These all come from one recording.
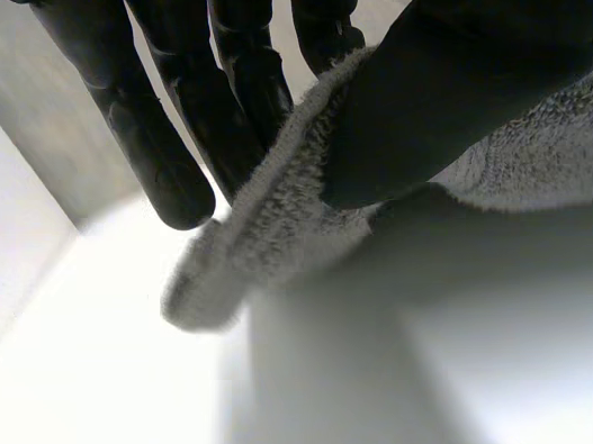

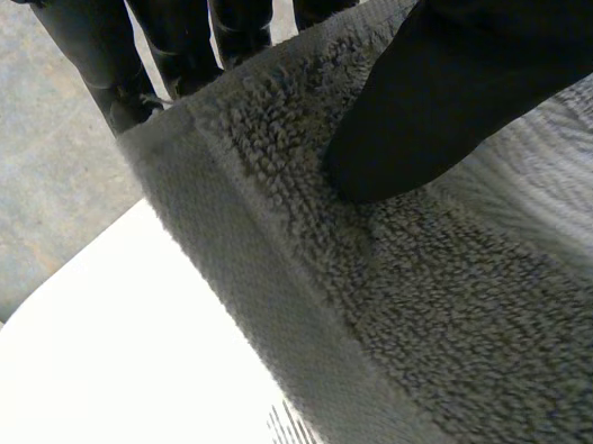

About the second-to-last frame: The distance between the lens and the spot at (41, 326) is 0.48 metres.
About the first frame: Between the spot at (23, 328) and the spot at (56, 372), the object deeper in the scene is the spot at (23, 328).
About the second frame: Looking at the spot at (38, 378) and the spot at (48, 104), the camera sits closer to the spot at (38, 378).
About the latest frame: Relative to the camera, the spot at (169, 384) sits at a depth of 0.25 metres.
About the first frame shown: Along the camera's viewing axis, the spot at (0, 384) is 0.40 metres out.
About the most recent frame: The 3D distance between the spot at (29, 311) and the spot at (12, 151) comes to 0.18 metres.
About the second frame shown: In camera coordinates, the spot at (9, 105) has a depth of 0.47 metres.
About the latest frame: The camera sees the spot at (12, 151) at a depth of 0.49 metres.
